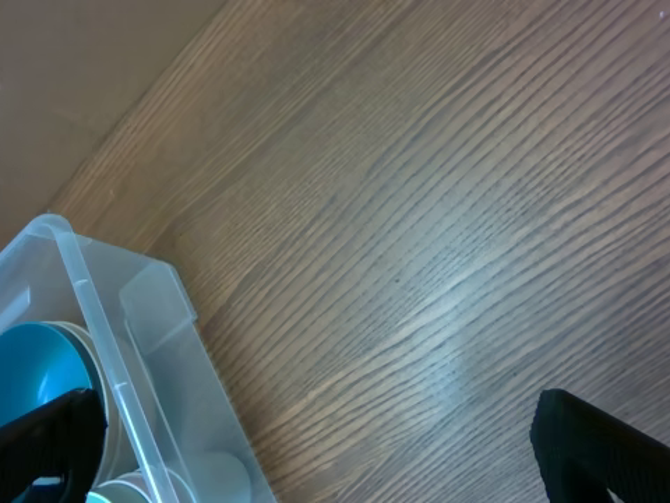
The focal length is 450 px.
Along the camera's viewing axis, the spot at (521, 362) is 0.321 m out.
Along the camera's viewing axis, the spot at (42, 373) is 0.426 m out.
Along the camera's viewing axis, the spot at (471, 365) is 0.333 m out.
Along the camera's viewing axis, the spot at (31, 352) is 0.407 m out.
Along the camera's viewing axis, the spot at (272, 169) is 0.419 m out.
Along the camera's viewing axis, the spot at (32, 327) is 0.372 m out.
